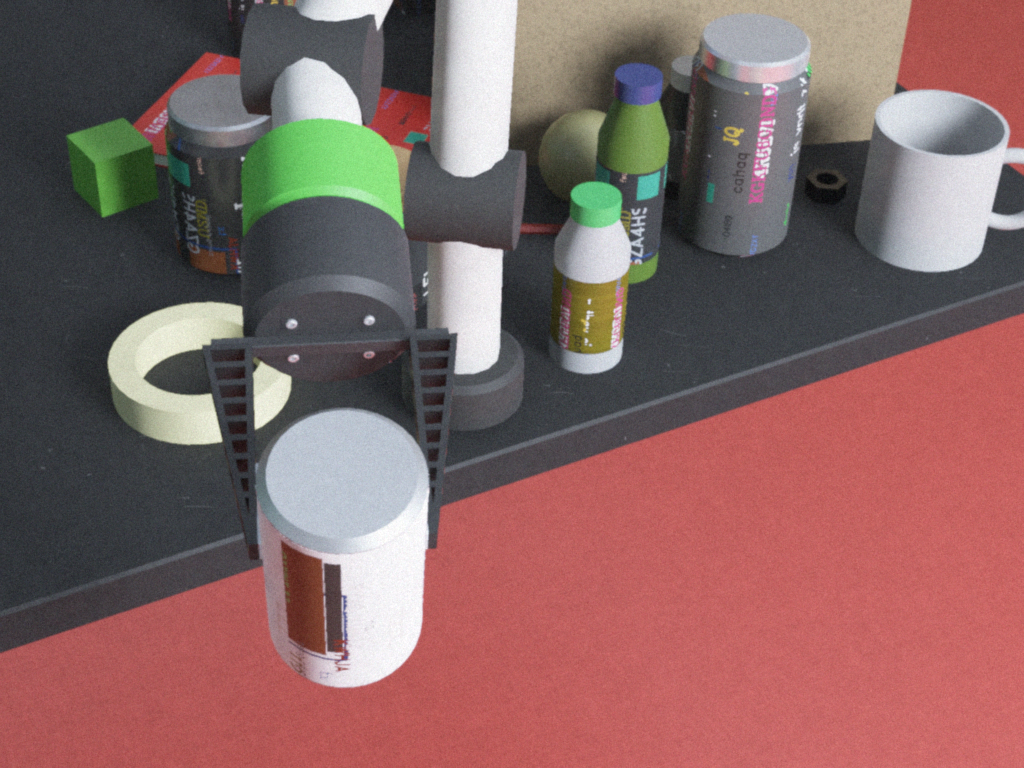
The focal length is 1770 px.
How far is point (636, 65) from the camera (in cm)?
111.4
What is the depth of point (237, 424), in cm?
75.1
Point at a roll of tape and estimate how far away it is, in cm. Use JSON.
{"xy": [167, 341], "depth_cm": 109.5}
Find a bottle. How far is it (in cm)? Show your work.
Location: (590, 282)
Edge pixels: (584, 372), (597, 182)
Apparent size = √((597 - 584)² + (372 - 182)²) = 190 px
Actual size ≈ 12.2 cm
Depth = focal length · actual size / apparent size = 1770 · 12.2 / 190 = 113.7 cm
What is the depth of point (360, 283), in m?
0.762
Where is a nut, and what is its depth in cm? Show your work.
Location: (826, 186)
Edge pixels: (805, 184), (846, 188)
Apparent size = √((846 - 805)² + (188 - 184)²) = 41 px
Actual size ≈ 2.9 cm
Depth = focal length · actual size / apparent size = 1770 · 2.9 / 41 = 125.2 cm
